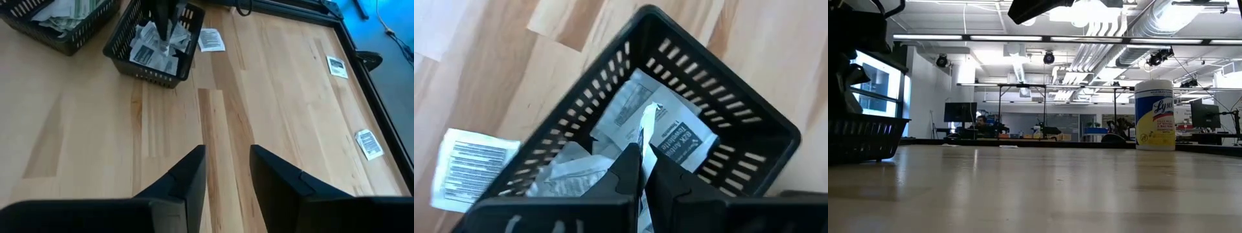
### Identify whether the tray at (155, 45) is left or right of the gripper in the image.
Left!

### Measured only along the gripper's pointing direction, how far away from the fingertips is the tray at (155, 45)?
About 26.0 cm.

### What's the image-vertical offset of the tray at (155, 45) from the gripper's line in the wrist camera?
That's 4.4 cm up, gripper frame.

